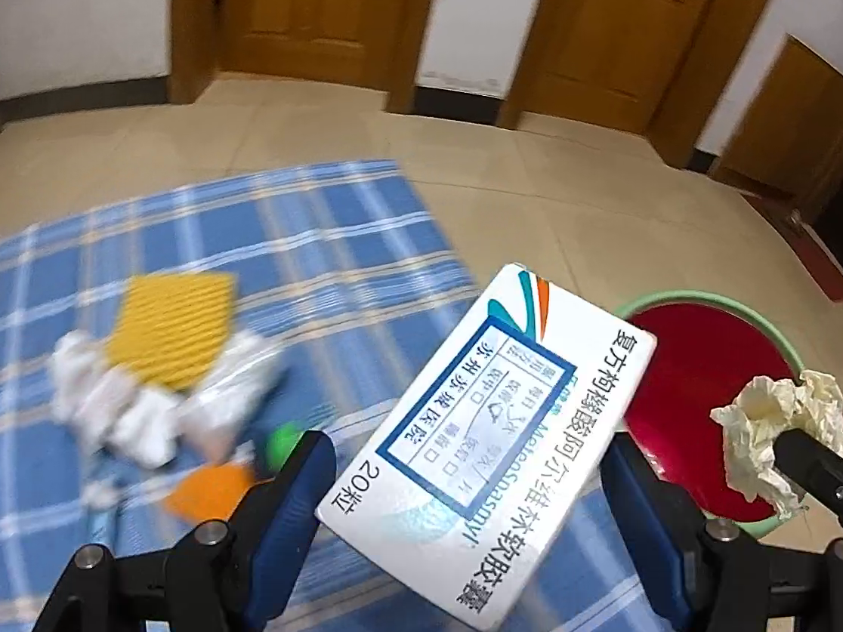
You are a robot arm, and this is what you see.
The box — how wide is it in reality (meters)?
0.05

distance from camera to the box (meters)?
0.10

